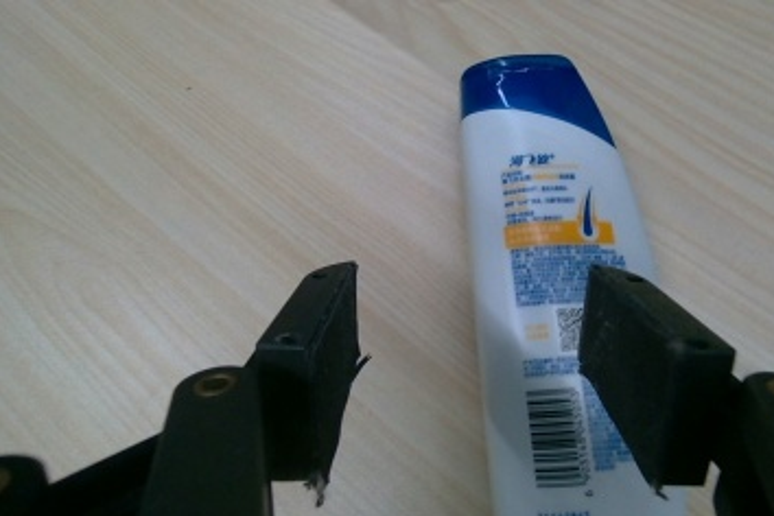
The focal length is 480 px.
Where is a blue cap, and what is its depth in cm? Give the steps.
Pixel: (528, 81)
Opposite edges: (462, 77), (593, 101)
Apparent span = √((593 - 462)² + (101 - 77)²) = 133 px
True span ≈ 4.6 cm
Depth = focal length × true span / apparent span = 480 × 4.6 / 133 = 16.6 cm
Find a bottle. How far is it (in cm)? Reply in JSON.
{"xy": [552, 206], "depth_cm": 14.8}
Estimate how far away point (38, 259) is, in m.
0.189
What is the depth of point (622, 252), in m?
0.148
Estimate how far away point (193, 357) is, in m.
0.176
